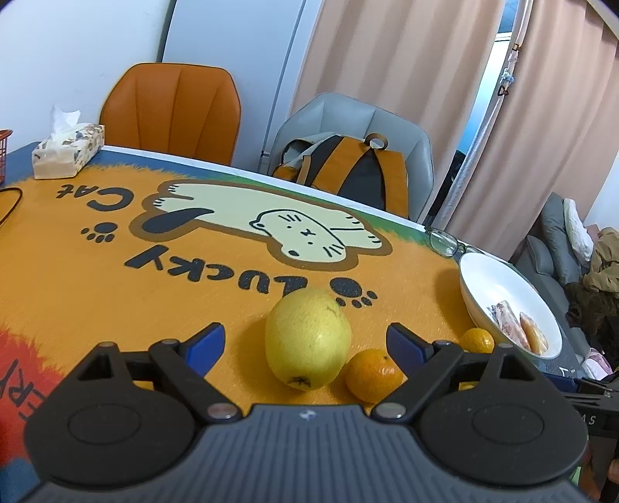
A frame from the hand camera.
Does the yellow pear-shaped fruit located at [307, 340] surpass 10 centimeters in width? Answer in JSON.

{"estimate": false}

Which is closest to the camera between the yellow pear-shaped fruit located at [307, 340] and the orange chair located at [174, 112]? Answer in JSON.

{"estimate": "yellow pear-shaped fruit"}

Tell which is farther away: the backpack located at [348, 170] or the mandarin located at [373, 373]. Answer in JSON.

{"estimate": "backpack"}

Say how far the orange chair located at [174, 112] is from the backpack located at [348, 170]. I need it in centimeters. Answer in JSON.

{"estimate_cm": 62.5}

